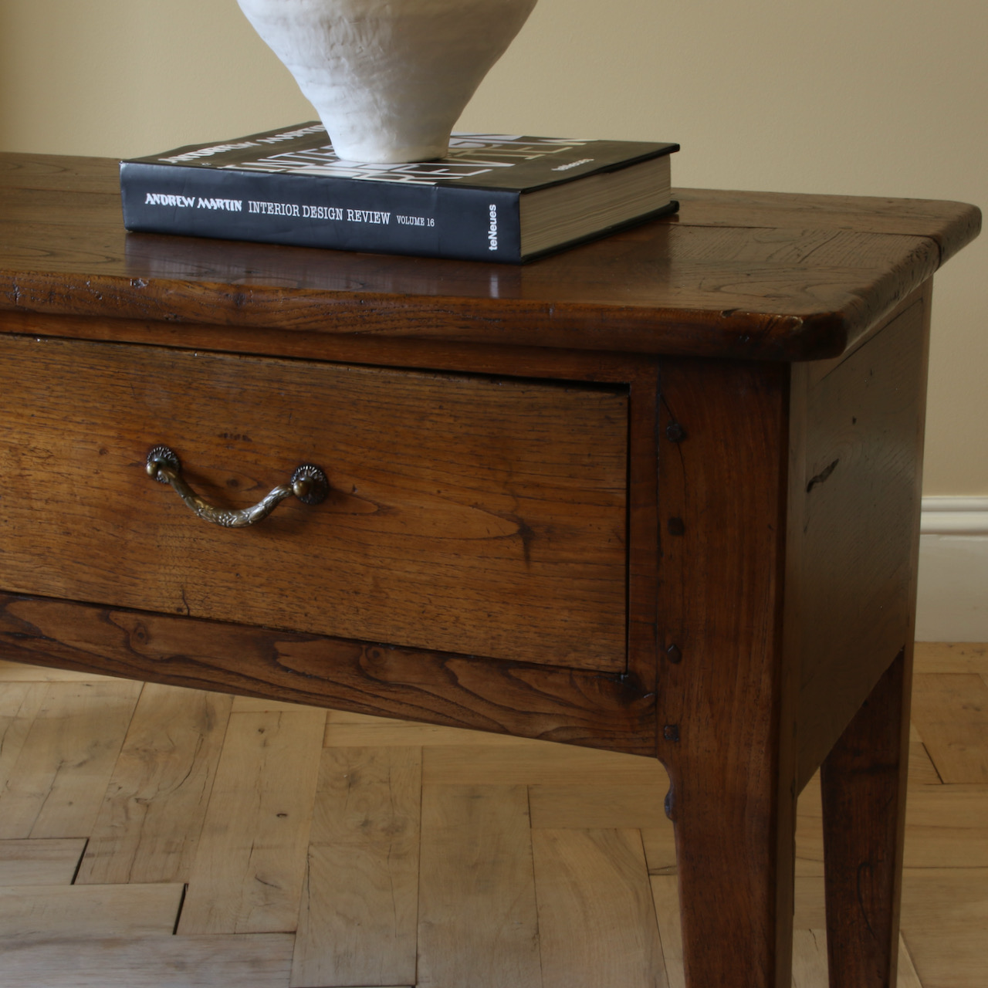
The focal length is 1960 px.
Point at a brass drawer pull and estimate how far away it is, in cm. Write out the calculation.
Position in the image: (225, 517)
Opposite edges: (149, 475), (325, 499)
Span in the image = √((325 − 149)² + (499 − 475)²) = 178 px
True span ≈ 11.8 cm
Depth = focal length × true span ÷ span in the image = 1960 × 11.8 ÷ 178 = 129.9 cm
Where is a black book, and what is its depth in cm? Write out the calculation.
Position in the image: (401, 197)
Opposite edges: (124, 194), (670, 197)
Span in the image = √((670 − 124)² + (197 − 194)²) = 546 px
True span ≈ 38.7 cm
Depth = focal length × true span ÷ span in the image = 1960 × 38.7 ÷ 546 = 138.9 cm
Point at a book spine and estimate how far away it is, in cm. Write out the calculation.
Position in the image: (322, 211)
Opposite edges: (120, 191), (518, 229)
Span in the image = √((518 − 120)² + (229 − 191)²) = 400 px
True span ≈ 27.9 cm
Depth = focal length × true span ÷ span in the image = 1960 × 27.9 ÷ 400 = 136.7 cm
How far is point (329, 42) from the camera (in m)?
1.399
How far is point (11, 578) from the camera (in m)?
1.422
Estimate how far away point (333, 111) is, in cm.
145.4
